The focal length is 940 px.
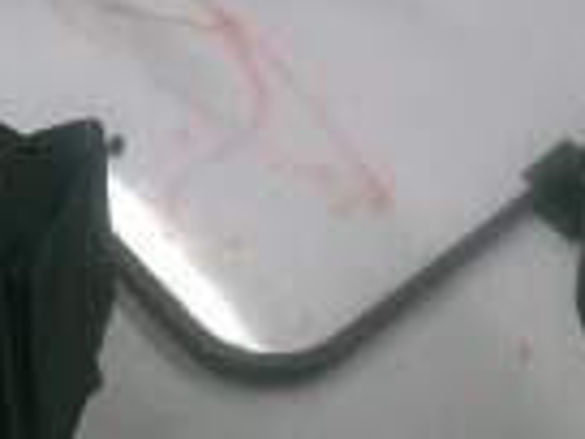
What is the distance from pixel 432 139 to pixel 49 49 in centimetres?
8.1

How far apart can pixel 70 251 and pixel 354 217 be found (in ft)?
0.33

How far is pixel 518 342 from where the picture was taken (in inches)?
6.86

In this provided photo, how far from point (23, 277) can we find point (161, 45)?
5.13 inches

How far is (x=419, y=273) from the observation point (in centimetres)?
17.3

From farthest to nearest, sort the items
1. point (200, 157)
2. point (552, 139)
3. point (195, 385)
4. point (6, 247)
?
point (552, 139)
point (200, 157)
point (195, 385)
point (6, 247)

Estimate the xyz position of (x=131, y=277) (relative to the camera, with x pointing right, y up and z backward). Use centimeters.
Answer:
(-2.8, -1.0, -16.2)

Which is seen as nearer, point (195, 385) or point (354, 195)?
point (195, 385)

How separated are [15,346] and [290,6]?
15.4cm

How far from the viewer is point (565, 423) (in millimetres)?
166

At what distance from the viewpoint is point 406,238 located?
17.7cm

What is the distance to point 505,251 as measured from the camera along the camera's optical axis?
0.19 metres

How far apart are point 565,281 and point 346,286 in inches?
1.85

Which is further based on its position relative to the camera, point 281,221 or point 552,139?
point 552,139

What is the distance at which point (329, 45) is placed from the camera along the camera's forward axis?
207 millimetres

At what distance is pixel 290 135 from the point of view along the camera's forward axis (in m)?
0.19

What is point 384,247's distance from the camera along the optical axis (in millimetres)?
175

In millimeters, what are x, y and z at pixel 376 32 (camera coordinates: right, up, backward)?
(19, 43, -213)

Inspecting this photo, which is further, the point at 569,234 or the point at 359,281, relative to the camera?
the point at 569,234

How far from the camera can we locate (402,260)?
17.4cm

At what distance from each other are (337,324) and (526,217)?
5.3cm

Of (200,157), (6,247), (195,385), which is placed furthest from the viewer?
(200,157)

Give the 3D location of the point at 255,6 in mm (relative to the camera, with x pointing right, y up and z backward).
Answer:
(-8, 48, -210)
